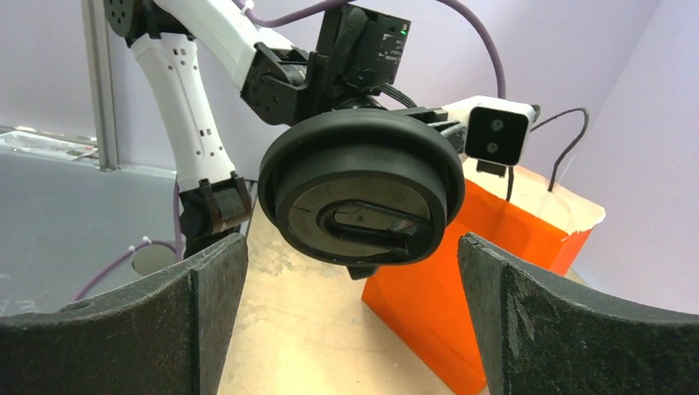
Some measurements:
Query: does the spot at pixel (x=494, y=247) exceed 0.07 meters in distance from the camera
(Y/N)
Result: Y.
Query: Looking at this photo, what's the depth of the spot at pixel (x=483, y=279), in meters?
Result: It's roughly 0.120 meters from the lens.
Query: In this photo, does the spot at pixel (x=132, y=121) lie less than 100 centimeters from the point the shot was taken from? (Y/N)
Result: Y.
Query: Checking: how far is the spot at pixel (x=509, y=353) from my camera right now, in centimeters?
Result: Estimated at 10.1 centimeters.
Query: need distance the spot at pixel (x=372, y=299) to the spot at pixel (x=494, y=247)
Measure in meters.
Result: I get 0.441 meters.
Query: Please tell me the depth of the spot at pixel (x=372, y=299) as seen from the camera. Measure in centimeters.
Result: Close to 54.3 centimeters.
